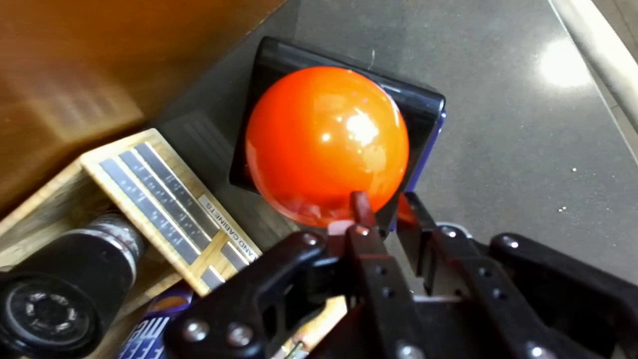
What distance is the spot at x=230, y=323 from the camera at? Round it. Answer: I'd say 8 centimetres.
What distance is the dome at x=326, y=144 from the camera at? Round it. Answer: I'd say 17 centimetres.
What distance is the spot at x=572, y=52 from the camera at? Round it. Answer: I'd say 25 centimetres.
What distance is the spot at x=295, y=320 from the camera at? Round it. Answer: I'd say 12 centimetres.
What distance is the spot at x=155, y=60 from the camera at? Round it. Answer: I'd say 20 centimetres.
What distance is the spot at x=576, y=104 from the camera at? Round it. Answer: I'd say 26 centimetres.
